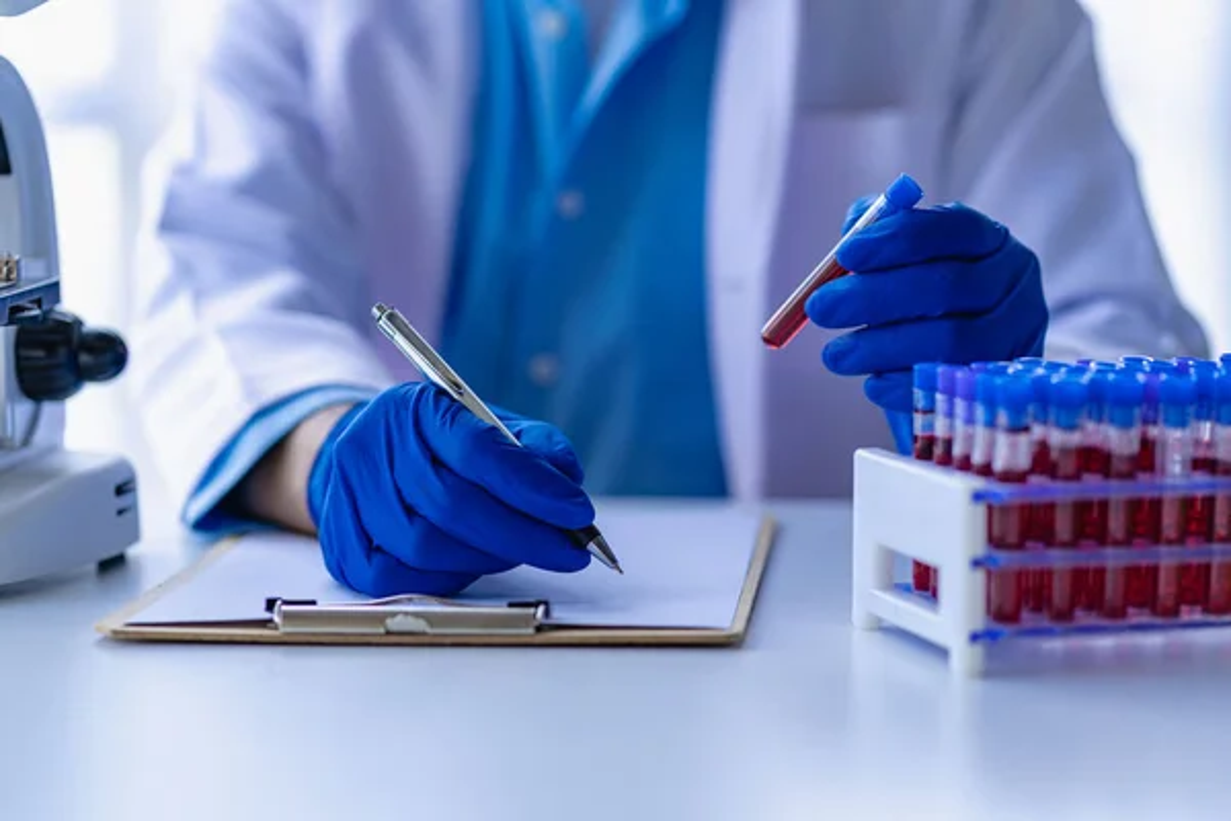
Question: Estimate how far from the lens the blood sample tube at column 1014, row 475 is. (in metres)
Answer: Roughly 0.819m from the viewpoint.

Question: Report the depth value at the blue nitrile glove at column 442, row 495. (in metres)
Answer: Maybe 0.893m.

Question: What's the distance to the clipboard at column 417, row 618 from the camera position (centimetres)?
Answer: Roughly 87.0cm from the viewpoint.

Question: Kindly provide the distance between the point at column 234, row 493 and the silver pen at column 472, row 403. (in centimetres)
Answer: About 23.0cm.

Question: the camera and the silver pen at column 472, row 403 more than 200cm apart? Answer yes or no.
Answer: no

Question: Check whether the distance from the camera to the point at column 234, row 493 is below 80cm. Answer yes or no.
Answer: no

